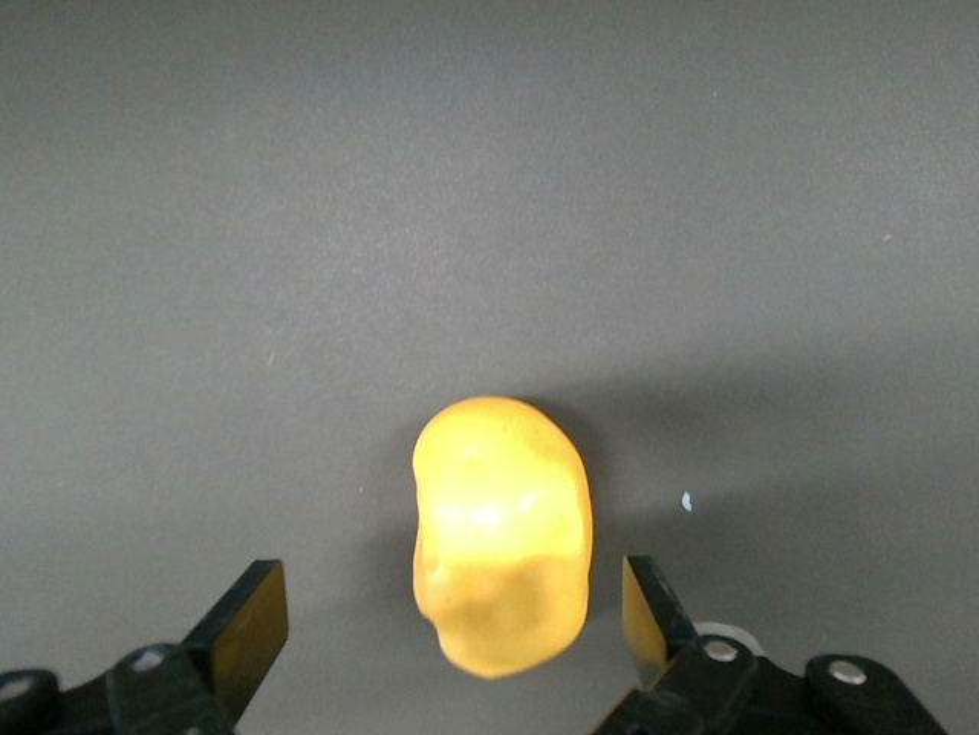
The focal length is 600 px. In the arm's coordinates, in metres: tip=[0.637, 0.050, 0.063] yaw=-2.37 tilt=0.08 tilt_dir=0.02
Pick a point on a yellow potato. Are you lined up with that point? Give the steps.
Yellow potato: pixel (505, 506)
Spot straight below the gripper: (466, 569)
Error right in the picture: about 0.012 m
Error up in the picture: about 0.020 m
Picture right, in the arm's axes = (cos(yaw), sin(yaw)) = (cos(-2.37), sin(-2.37)) = (-0.717, -0.697)
Picture up, in the arm's axes = (-sin(yaw), cos(yaw)) = (0.697, -0.717)
Move = error right * picture right + error up * picture up = 0.012 * (-0.717, -0.697) + 0.020 * (0.697, -0.717) = (0.005, -0.023) m
New position = tip + move = (0.637, 0.050) + (0.005, -0.023) = (0.642, 0.027) m
Distance to move = sqrt(0.005^2 + (-0.023)^2) = 0.024 m
Lined up (within 0.02 m)? 0.024 >= 0.02, so no
